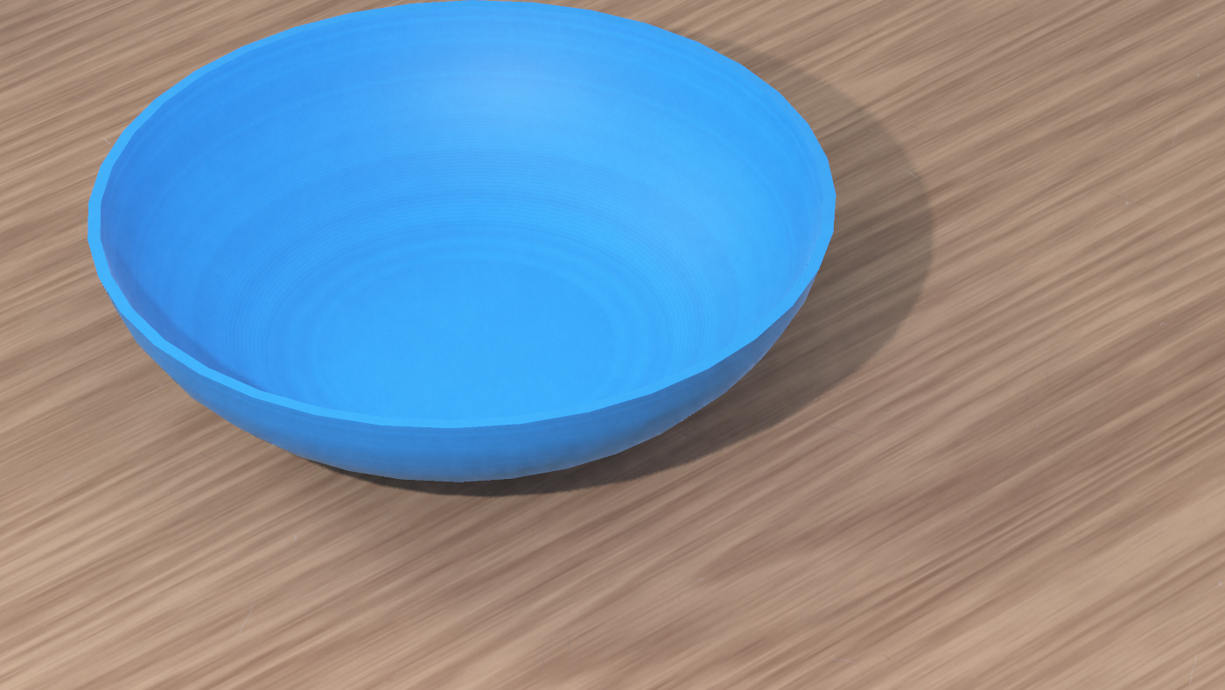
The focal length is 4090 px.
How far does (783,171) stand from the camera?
1.017 metres

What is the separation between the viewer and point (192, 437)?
99.4cm

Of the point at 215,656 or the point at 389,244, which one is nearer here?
the point at 215,656

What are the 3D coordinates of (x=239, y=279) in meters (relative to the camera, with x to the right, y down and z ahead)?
(-0.094, -0.016, 1.026)

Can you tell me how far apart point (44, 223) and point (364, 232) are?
8.6cm

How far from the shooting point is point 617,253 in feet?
3.419

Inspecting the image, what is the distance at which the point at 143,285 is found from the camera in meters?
0.995

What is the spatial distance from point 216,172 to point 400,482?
0.355 feet

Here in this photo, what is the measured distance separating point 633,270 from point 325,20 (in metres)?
0.103

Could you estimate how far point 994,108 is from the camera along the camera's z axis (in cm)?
110.5

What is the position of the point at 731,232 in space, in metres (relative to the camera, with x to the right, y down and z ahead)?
(0.030, -0.028, 1.026)

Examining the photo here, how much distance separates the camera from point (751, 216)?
3.355 ft

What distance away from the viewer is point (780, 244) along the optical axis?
1007 millimetres

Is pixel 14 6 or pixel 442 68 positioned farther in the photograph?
pixel 14 6

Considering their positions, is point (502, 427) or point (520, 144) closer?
point (502, 427)

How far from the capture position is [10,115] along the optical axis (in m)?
1.108

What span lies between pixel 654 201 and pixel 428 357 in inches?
3.01

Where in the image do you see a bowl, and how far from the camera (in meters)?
(462, 235), 1.052 meters
